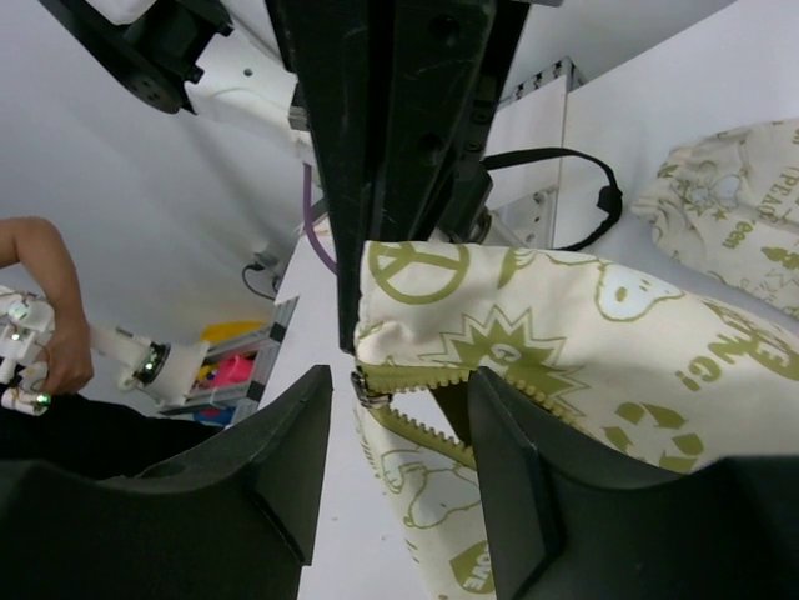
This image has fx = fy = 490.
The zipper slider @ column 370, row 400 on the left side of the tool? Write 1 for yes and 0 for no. 1
